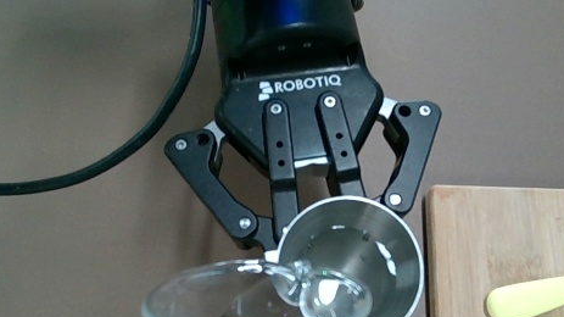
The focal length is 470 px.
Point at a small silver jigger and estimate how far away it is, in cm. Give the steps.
Location: (348, 235)
Edge pixels: (304, 211), (413, 309)
Span in pixels = sqrt((413 - 304)**2 + (309 - 211)**2) = 147 px
Actual span ~ 5.2 cm
Distance from the camera = focal length * actual span / span in pixels = 470 * 5.2 / 147 = 16.6 cm
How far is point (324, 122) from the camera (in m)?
0.208
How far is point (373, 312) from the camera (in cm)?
18.5
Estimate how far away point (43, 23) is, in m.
0.399
